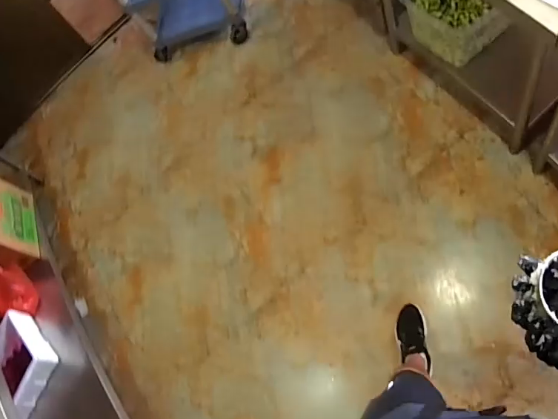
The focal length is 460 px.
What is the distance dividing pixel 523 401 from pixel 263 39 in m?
1.941

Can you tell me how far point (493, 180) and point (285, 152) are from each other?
847 millimetres

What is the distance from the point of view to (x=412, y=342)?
1.419 metres

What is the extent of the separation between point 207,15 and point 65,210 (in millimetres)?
1225

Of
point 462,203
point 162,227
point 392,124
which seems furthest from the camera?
point 162,227

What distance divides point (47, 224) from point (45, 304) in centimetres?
58.7

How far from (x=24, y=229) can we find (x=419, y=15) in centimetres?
193.1

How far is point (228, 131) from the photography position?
203.5 centimetres

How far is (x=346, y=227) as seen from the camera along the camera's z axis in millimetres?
1679

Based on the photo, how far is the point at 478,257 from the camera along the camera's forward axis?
1.482 m

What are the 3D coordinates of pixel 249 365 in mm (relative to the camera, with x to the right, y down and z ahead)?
(-127, 584, 1652)

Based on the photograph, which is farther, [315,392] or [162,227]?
[162,227]

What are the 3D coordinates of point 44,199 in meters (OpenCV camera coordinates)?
(-1.327, -0.048, 2.315)

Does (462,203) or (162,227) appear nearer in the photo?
(462,203)

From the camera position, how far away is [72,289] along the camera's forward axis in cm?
209.4

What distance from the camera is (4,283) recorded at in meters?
1.699

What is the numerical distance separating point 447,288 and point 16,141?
2604 mm

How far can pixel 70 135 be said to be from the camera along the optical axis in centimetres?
252.1

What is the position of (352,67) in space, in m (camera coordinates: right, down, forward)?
(0.311, -0.623, 1.914)

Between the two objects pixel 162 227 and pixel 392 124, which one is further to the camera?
pixel 162 227

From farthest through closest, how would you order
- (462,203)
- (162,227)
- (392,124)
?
(162,227) → (392,124) → (462,203)

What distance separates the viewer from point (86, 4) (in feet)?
8.824

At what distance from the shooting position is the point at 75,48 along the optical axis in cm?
249.1
